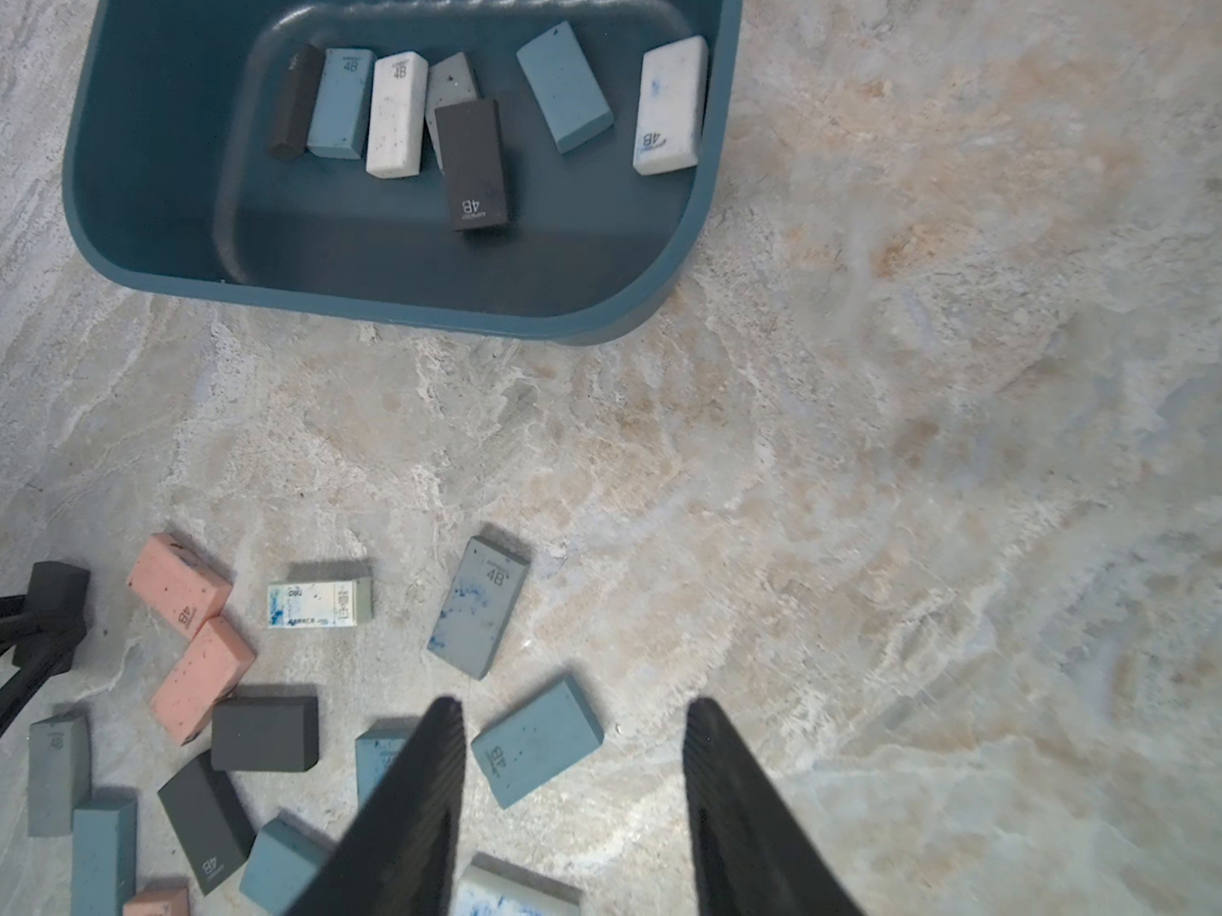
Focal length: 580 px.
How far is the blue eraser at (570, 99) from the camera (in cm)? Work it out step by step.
Physical size ≈ 4.7 cm
Endpoints: (540, 36), (589, 139)
Apparent size = √((589 - 540)² + (139 - 36)²) = 114 px
Depth = focal length × physical size / apparent size = 580 × 4.7 / 114 = 23.9 cm
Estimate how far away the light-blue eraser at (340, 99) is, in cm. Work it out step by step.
Physical size ≈ 4.8 cm
Endpoints: (334, 157), (347, 49)
Apparent size = √((347 - 334)² + (157 - 49)²) = 109 px
Depth = focal length × physical size / apparent size = 580 × 4.8 / 109 = 25.5 cm
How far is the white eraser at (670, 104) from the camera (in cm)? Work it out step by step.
Physical size ≈ 4.8 cm
Endpoints: (664, 172), (676, 42)
Apparent size = √((676 - 664)² + (172 - 42)²) = 131 px
Depth = focal length × physical size / apparent size = 580 × 4.8 / 131 = 21.3 cm
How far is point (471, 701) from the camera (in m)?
0.226
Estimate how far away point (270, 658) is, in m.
0.248
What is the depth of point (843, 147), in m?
0.219
